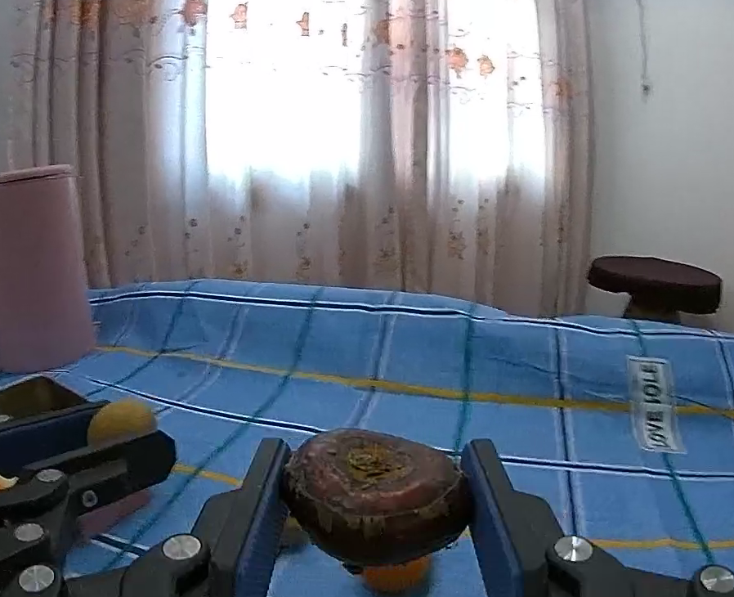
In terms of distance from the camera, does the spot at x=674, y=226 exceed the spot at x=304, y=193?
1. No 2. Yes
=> 2.
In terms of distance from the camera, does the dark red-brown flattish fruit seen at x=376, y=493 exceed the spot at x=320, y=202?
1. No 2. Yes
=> 1.
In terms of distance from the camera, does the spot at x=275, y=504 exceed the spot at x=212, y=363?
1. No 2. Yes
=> 1.
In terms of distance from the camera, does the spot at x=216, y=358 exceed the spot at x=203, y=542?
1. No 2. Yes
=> 2.
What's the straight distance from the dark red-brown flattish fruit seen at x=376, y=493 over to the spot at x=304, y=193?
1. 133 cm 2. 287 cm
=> 1.
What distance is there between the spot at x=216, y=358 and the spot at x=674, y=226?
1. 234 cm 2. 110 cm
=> 1.
